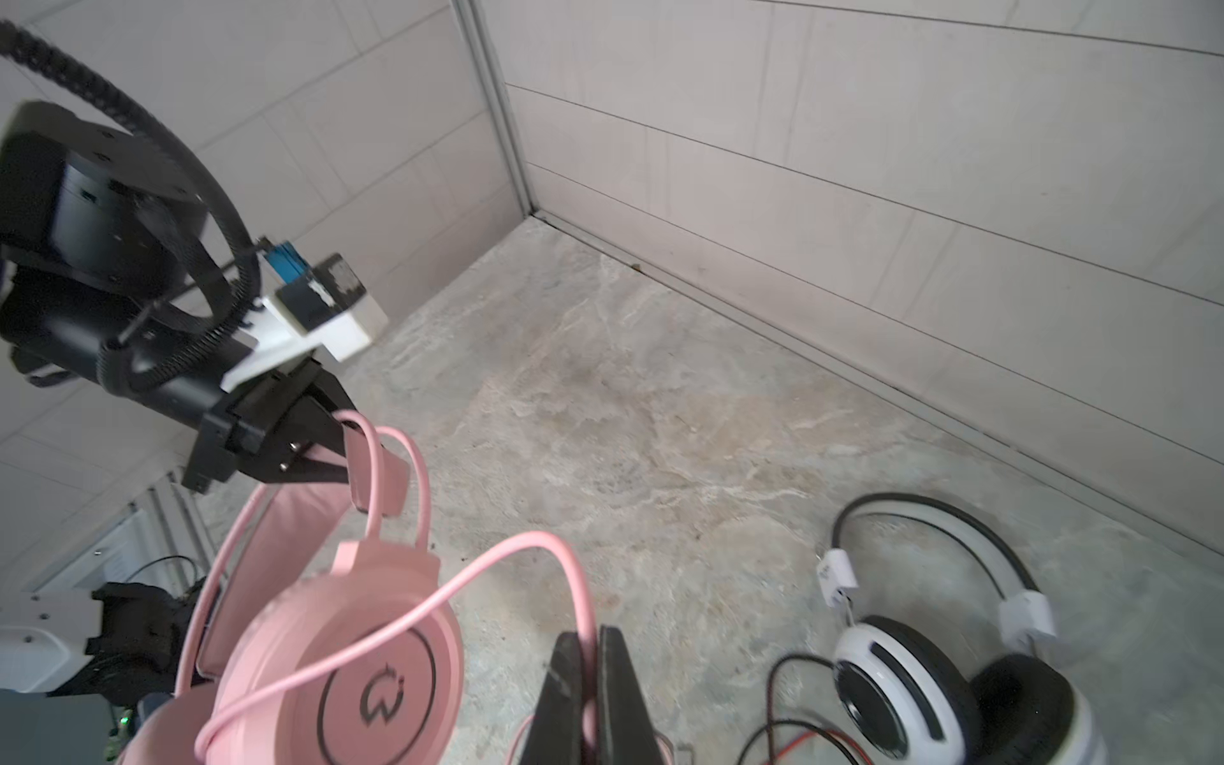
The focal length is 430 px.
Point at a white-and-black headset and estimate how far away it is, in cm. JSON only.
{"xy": [1013, 715], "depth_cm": 29.8}
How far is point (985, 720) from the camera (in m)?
0.32
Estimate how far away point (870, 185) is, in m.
0.42
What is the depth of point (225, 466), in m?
0.25
